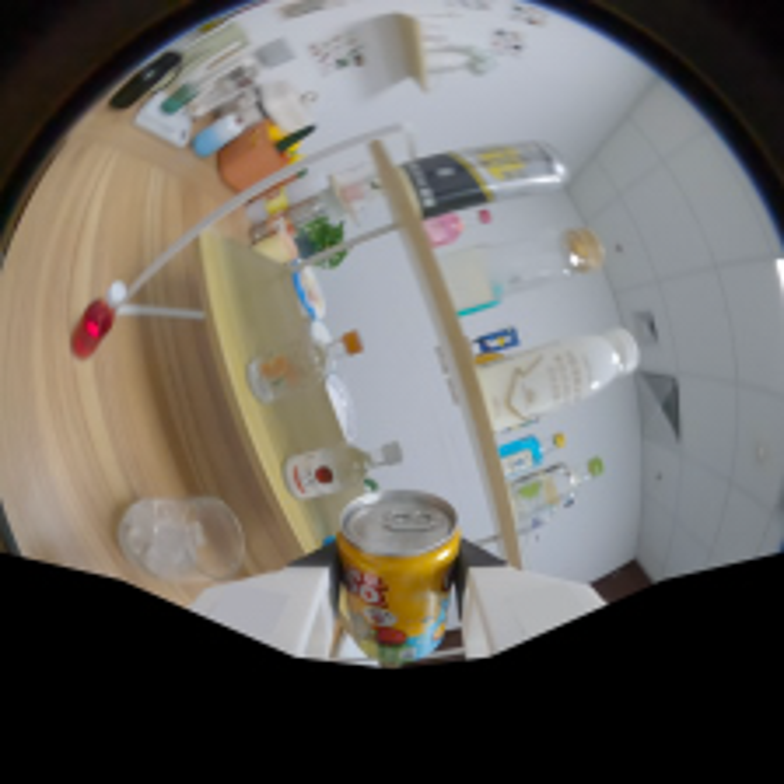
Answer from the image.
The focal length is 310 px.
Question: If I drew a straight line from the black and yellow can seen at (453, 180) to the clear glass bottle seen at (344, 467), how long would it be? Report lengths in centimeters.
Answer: 23.6 cm

